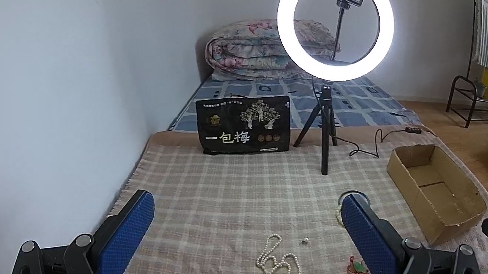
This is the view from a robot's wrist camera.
Report the depth value at the checked blanket seen at 215,213. Tell me briefly.
Answer: 16.6 in from the camera.
Tell me the distance between the camera and the red-corded green pendant seen at 358,267. Tell me briefly.
Answer: Somewhere near 11.2 in.
longest dimension the black printed bag seen at 243,125
Tell me briefly.
Answer: Looks like 9.5 in.
farther from camera: the black printed bag seen at 243,125 or the tripod seen at 335,44? Tell me briefly.
Answer: My answer is the black printed bag.
Please work out how wide the black printed bag seen at 243,125 is. Tell me briefly.
Answer: Probably around 5.9 in.
